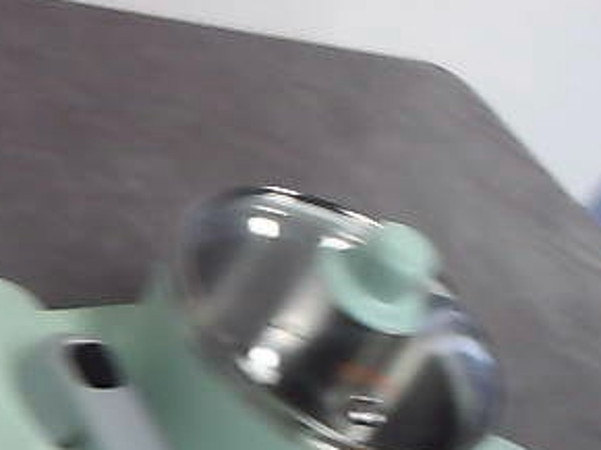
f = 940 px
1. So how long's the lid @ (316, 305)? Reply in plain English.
Based on the photo, the length of the lid @ (316, 305) is estimated at 15.5 cm.
